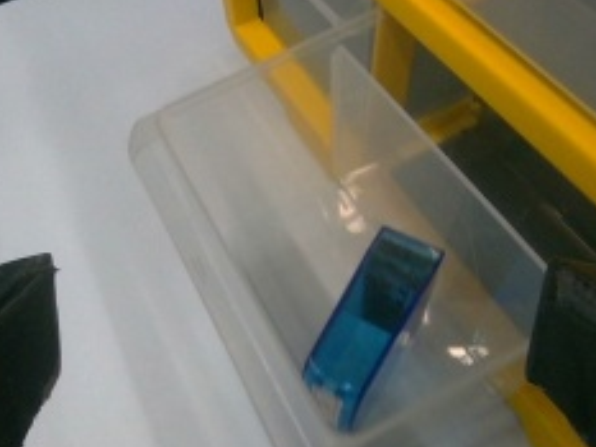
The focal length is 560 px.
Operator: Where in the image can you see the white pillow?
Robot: no white pillow in this image
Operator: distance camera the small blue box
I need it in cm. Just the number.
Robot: 16
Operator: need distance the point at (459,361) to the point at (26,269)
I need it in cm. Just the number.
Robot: 19
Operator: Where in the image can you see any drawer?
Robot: (234,187)
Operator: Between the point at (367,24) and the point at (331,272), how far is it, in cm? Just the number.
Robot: 11
